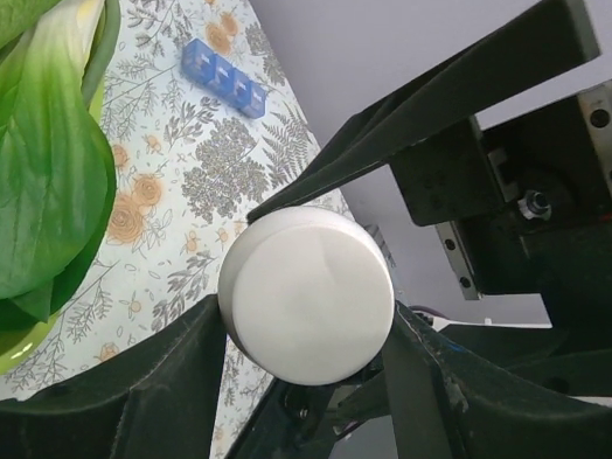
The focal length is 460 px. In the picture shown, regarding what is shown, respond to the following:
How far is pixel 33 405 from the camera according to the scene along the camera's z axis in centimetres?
6.3

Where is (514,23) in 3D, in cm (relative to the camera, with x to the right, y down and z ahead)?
(5.9, -5.8, 13.1)

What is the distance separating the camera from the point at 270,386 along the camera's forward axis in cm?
49.5

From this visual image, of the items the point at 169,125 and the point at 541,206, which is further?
the point at 169,125

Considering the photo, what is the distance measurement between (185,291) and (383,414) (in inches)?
11.66

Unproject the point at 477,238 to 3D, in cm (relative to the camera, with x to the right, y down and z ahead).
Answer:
(7.7, 0.4, 20.6)

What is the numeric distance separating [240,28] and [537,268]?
1.773ft

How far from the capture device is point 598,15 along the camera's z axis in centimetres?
53.5

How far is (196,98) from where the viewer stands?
506 mm

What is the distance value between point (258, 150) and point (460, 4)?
31.3 centimetres

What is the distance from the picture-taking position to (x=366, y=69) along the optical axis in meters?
0.663

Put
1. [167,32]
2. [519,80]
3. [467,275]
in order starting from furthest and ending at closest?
[167,32]
[467,275]
[519,80]

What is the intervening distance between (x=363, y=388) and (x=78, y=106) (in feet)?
0.686

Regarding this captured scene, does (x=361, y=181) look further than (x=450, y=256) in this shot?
Yes

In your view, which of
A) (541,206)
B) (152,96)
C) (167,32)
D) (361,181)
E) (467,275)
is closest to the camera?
(541,206)

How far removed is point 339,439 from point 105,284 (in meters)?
0.366

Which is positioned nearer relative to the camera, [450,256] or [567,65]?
[567,65]

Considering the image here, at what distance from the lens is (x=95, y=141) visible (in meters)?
0.258

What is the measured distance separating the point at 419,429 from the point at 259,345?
0.040 metres

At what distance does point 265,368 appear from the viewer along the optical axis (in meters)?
0.107

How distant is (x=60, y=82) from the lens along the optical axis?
246mm

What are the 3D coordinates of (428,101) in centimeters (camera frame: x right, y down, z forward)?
(4.0, -4.2, 15.2)

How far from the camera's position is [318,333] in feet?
0.351
